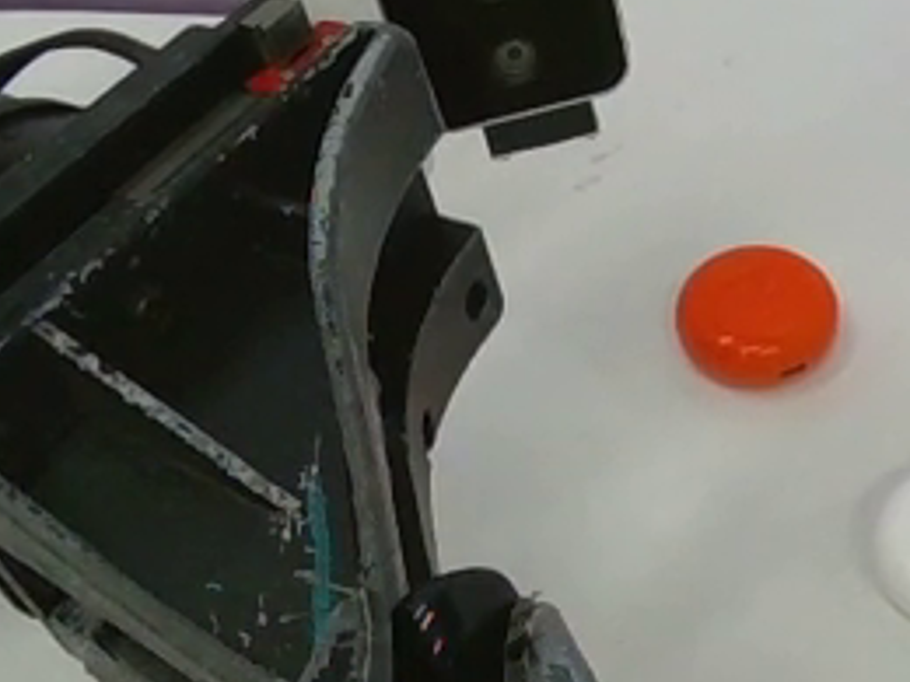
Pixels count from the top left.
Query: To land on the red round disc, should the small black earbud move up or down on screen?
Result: Up
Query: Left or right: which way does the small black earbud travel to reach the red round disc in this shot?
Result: Right
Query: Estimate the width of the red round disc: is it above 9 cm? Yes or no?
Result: No
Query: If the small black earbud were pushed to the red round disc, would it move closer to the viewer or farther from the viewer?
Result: Farther
